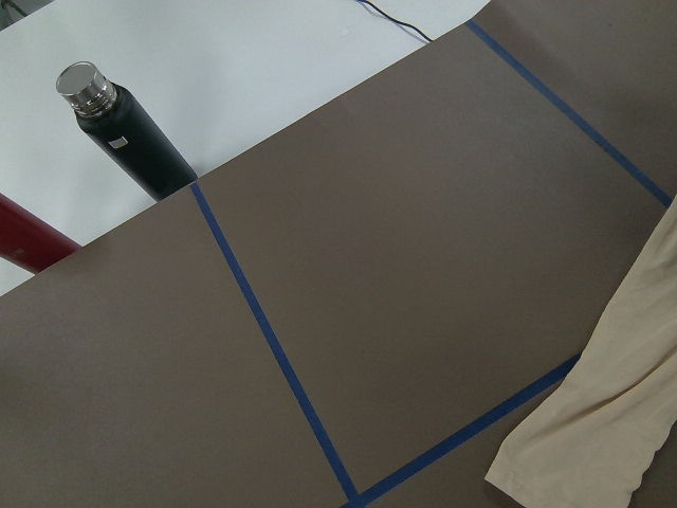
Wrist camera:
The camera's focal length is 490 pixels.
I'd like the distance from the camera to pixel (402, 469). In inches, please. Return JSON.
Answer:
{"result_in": 17}
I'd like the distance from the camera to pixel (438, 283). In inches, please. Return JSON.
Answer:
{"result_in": 19}
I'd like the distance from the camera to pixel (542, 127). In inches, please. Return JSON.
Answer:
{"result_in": 21}
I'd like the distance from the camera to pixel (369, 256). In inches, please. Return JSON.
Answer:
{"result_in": 20}
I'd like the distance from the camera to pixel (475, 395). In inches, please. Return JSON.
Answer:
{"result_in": 17}
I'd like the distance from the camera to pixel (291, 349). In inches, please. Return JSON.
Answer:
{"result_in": 19}
